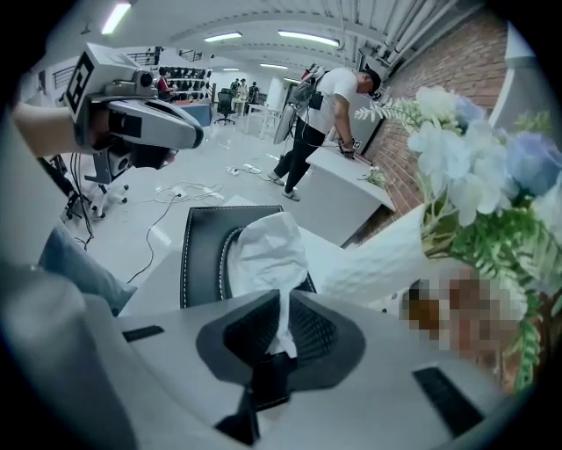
How far off is point <190, 267> from whoever took this picture? -> Roughly 0.10 m
What depth does the camera see point <241, 149> at? -> Roughly 2.10 m
Measure how far point <206, 163> and point <387, 225> are from each other. -> Roughly 2.11 m
Depth ordering question: point <206, 163> in front of point <387, 225> relative to the camera? -> No
So how far away from us is point <176, 170> in this picture? -> Roughly 1.35 m
Guess how far point <267, 109> is from the lens. -> Roughly 2.50 m
Report the depth value at point <243, 125>. -> Roughly 2.98 m
How far is point <243, 125> away from point <176, 170>? -> Roughly 2.60 m
